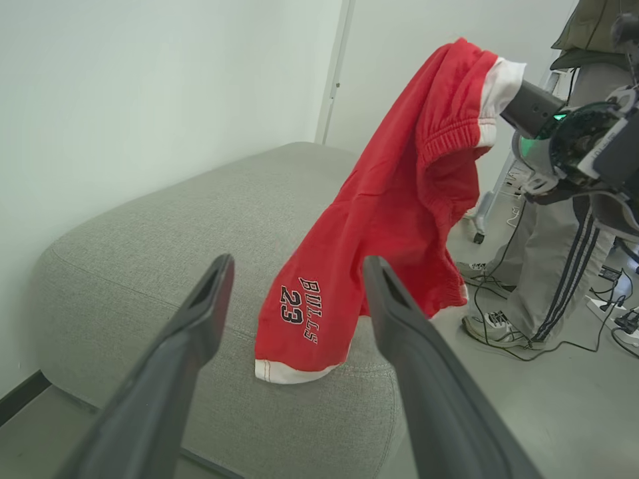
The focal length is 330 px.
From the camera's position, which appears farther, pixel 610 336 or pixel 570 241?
pixel 610 336

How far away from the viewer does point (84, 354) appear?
400 mm

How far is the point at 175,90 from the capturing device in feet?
2.111

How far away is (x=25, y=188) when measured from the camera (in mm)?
417

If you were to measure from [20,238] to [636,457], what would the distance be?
4.430ft

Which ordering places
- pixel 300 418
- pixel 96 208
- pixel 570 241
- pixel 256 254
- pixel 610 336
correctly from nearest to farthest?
pixel 300 418 → pixel 256 254 → pixel 96 208 → pixel 570 241 → pixel 610 336

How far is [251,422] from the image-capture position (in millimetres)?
379

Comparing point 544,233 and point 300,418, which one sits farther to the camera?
point 544,233

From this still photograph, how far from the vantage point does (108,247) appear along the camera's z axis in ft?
1.384

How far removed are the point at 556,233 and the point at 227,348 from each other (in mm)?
897

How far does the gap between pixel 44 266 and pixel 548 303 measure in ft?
3.627

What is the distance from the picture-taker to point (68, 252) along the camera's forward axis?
16.22 inches

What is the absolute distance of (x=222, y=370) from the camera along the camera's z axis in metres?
0.369

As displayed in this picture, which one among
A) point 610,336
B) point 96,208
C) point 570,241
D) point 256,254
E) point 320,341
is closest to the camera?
point 320,341

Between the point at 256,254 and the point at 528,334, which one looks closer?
the point at 256,254

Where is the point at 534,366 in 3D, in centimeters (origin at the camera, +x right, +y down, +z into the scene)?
(63.9, 37.9, 96.0)

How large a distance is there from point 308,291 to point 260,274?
0.148m

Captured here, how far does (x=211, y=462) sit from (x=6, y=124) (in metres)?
0.531

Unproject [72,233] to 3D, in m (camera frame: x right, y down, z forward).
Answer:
(-0.366, -0.009, 0.448)

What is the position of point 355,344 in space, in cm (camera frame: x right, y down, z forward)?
(4.5, 12.9, 39.3)

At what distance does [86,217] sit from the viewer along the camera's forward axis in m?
0.532

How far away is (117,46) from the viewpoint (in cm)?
48.8

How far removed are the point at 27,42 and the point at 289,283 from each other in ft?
1.454
